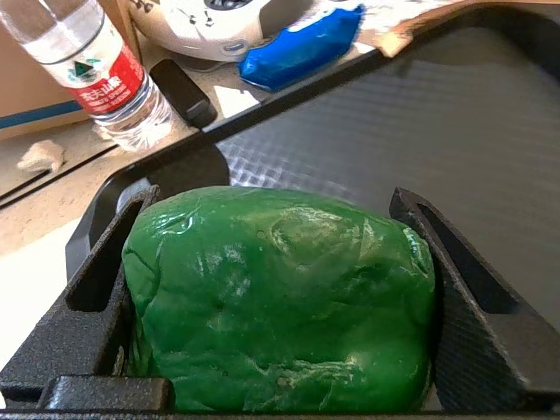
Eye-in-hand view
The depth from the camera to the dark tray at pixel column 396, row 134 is 30.2 centimetres.
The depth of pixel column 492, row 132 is 28.7 centimetres.
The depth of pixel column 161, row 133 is 35.3 centimetres.
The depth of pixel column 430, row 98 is 30.9 centimetres.
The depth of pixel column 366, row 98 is 32.2 centimetres.
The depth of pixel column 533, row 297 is 23.7 centimetres.
